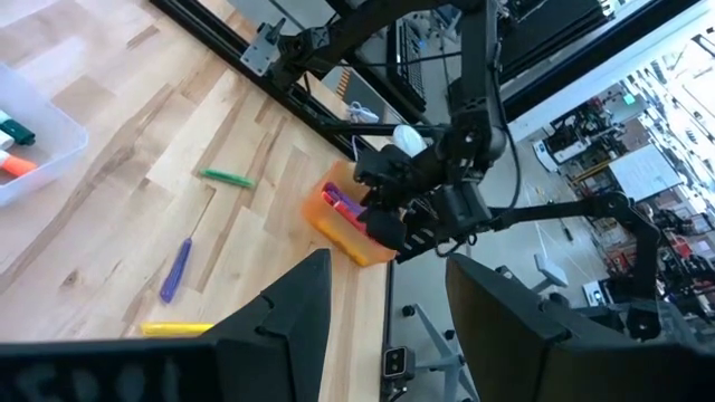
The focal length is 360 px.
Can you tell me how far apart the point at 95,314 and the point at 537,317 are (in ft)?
1.429

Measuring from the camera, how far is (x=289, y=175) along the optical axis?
2.167 ft

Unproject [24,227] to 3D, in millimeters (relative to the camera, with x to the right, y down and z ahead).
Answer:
(-337, 23, 358)

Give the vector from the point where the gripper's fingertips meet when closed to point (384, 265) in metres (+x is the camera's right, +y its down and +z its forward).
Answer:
(0.039, 0.104, 0.622)

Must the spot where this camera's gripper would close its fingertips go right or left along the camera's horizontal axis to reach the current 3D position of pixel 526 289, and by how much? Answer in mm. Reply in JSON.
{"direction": "right", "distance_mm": 27}

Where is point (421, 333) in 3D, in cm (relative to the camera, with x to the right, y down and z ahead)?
(33.6, 71.2, 198.9)

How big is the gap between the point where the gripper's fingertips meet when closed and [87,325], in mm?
389

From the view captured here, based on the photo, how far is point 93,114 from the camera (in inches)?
18.03

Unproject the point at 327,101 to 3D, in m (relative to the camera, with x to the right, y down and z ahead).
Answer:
(-0.076, -0.239, 0.839)

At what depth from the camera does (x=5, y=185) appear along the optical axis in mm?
335

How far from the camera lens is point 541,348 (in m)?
0.061

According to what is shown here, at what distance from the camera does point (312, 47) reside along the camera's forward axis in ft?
2.079

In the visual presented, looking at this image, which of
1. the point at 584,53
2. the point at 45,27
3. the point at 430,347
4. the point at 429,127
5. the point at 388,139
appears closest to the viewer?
the point at 45,27

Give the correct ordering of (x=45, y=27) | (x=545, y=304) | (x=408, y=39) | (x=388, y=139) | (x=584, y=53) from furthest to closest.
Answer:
(x=408, y=39) → (x=388, y=139) → (x=584, y=53) → (x=45, y=27) → (x=545, y=304)

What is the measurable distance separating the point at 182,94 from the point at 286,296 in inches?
23.63

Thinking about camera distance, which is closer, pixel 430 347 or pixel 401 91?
pixel 401 91

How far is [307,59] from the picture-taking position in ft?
2.132

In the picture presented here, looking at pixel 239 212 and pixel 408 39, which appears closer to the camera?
pixel 239 212

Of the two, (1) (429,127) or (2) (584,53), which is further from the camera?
(1) (429,127)

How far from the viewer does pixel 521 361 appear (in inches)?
2.65

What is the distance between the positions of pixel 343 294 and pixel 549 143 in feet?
17.916

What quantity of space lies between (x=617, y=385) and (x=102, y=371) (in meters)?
0.060

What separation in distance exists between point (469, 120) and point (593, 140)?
5457 millimetres

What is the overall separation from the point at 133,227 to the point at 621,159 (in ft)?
18.849

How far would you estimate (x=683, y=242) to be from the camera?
13.731 ft

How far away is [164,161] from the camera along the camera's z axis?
0.500 m

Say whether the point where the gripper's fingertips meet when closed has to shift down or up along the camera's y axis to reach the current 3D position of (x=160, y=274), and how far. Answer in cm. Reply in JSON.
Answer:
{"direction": "down", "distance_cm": 6.4}
